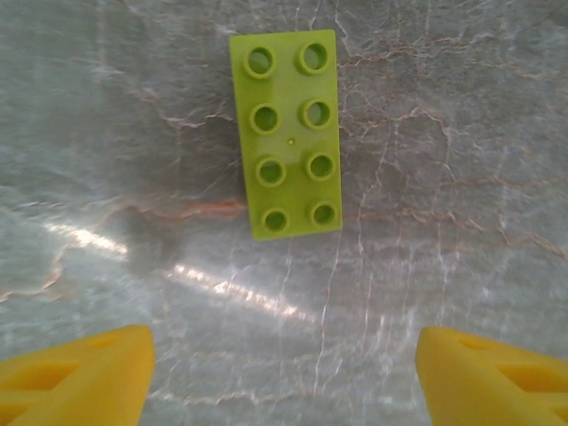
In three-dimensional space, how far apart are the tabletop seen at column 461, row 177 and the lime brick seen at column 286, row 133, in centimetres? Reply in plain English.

The tabletop seen at column 461, row 177 and the lime brick seen at column 286, row 133 sit about 7.5 centimetres from each other.

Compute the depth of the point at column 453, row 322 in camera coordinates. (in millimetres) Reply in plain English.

The point at column 453, row 322 lies at roughly 155 millimetres from the camera.

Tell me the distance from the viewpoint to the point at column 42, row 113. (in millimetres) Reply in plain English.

The point at column 42, row 113 is at a depth of 105 millimetres.

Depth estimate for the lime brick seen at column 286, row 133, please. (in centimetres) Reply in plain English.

The lime brick seen at column 286, row 133 is at a depth of 10.7 centimetres.

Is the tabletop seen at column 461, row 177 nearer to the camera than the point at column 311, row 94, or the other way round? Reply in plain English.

Looking at the point at column 311, row 94 and the tabletop seen at column 461, row 177, the camera sits closer to the point at column 311, row 94.

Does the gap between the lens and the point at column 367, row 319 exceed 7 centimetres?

yes

